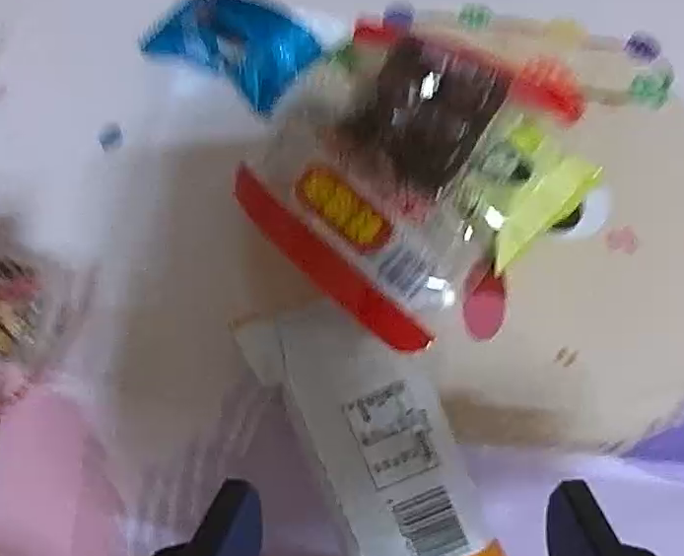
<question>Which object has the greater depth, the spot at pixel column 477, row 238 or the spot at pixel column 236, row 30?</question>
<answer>I think the spot at pixel column 236, row 30.</answer>
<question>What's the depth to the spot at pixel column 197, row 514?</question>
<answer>Estimated at 17.5 centimetres.</answer>
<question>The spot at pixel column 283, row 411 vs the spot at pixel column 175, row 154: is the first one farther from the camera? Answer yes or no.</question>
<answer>no</answer>
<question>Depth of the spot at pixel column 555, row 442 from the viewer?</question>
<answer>16.3 centimetres, roughly.</answer>
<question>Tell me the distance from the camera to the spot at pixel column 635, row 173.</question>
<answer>Its depth is about 18.4 centimetres.</answer>
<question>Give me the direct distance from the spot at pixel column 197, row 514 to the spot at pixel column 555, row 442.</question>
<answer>The distance is about 11.2 centimetres.</answer>
